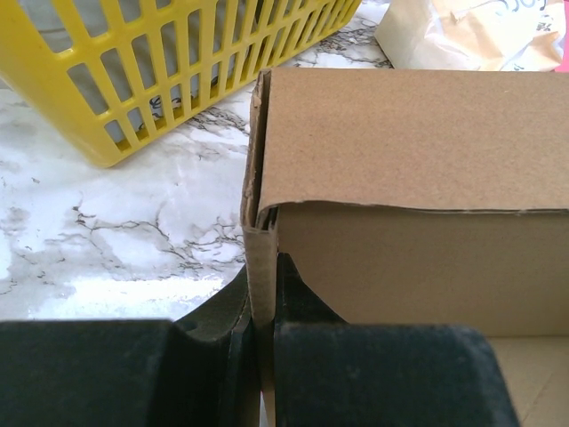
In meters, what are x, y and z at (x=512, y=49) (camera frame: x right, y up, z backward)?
(0.177, 0.132, -0.270)

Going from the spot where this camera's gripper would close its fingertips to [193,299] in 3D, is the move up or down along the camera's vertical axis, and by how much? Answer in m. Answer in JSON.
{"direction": "down", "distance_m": 0.034}

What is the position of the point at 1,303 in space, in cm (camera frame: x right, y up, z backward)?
(-17.0, -5.1, -20.5)

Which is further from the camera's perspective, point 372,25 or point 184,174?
point 372,25

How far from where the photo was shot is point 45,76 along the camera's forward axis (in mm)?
136

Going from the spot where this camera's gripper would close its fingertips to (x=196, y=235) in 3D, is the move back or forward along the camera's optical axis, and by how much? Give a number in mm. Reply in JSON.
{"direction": "forward", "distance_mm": 91}

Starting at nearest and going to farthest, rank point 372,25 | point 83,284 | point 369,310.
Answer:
point 369,310 < point 83,284 < point 372,25

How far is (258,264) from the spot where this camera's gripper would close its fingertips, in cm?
7.2

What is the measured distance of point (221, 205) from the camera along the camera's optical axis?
0.250 metres

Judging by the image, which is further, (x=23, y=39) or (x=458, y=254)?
(x=458, y=254)

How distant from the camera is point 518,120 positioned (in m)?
0.084

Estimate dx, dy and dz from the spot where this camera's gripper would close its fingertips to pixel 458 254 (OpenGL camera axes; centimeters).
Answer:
(8.8, 0.1, -1.5)

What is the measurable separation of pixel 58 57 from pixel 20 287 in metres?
0.149

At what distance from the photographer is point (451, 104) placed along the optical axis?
0.288ft

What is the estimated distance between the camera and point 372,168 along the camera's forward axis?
74 millimetres

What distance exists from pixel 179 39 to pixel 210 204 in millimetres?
111

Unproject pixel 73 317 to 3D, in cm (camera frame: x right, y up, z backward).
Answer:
(-13.0, -6.0, -21.0)

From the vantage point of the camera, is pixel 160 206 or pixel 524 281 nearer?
pixel 524 281

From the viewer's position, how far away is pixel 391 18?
303 millimetres

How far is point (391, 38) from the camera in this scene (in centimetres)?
30.9

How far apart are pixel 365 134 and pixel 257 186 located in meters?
0.028

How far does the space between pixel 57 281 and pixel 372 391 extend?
23.9cm

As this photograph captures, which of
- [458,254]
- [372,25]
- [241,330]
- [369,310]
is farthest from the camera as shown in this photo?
[372,25]

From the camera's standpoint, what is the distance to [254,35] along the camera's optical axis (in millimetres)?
218

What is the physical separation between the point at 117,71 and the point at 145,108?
0.119 ft

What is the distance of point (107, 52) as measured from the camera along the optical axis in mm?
151
